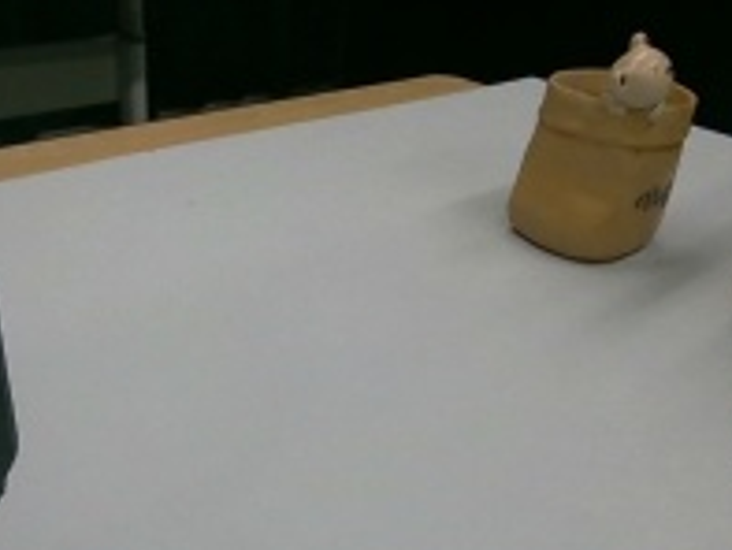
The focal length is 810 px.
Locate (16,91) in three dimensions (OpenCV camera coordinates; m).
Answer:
(-0.786, -0.412, 1.803)

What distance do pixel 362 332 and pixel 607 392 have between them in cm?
9.9

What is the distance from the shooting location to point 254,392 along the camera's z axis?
0.285m

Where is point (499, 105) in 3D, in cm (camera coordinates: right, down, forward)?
(10.8, -13.7, 68.2)

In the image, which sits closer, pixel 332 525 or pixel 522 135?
pixel 332 525

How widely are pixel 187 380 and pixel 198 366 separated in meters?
0.010

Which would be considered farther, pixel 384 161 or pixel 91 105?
pixel 91 105

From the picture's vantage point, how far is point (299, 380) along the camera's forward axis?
0.968ft

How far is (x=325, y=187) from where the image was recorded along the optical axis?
1.550ft

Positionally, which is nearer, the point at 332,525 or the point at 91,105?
the point at 332,525

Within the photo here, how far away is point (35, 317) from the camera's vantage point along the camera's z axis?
1.022 feet

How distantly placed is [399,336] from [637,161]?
0.152m

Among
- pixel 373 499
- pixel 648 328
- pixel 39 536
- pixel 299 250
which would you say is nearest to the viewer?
pixel 39 536

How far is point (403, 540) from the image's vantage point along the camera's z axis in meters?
0.228

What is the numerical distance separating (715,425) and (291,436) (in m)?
0.158

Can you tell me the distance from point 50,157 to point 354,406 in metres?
0.315

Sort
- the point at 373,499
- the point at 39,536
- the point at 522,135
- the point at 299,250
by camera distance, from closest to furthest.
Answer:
the point at 39,536 < the point at 373,499 < the point at 299,250 < the point at 522,135

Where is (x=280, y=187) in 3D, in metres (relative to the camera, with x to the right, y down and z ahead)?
(-0.050, -0.049, 0.464)

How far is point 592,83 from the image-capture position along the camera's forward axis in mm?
448

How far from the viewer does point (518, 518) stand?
0.796 ft

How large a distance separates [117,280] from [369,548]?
0.180m

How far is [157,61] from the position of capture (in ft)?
7.353

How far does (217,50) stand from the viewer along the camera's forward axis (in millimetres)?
2345
